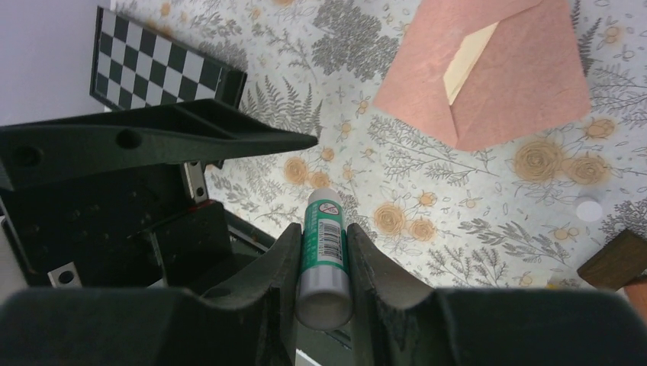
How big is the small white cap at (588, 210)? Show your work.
True size ≈ 2.2 cm
Edge pixels: (588, 197), (588, 221)
Size in the image = 221 - 197 = 24 px
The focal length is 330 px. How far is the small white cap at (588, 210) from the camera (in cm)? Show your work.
Depth = focal length * true size / size in the image = 330 * 2.2 / 24 = 30.3 cm
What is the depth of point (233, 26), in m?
0.48
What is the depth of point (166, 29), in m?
0.54
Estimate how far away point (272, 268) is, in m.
0.09
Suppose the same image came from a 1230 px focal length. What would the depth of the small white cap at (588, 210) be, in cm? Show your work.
Depth = focal length * true size / size in the image = 1230 * 2.2 / 24 = 112.8 cm
